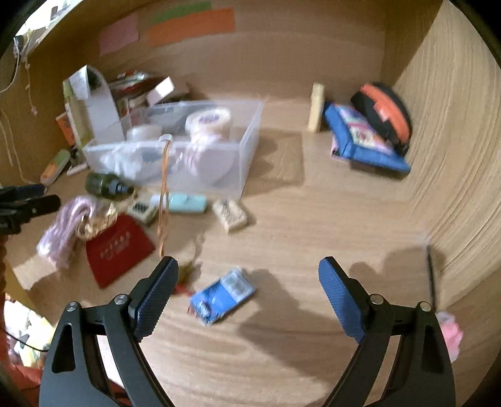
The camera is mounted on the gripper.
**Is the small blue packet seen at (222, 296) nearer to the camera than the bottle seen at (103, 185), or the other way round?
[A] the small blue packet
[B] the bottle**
A

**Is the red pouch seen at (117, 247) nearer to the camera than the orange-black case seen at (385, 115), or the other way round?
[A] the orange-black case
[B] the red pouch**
B

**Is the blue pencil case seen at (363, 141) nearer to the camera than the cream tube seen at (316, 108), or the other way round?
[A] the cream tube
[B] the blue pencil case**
B

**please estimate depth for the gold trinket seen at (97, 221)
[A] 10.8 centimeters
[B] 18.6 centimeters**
B

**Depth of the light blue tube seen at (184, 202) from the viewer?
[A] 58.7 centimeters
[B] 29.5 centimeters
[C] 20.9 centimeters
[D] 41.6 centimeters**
C

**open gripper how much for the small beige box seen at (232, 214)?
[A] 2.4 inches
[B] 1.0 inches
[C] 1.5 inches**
B

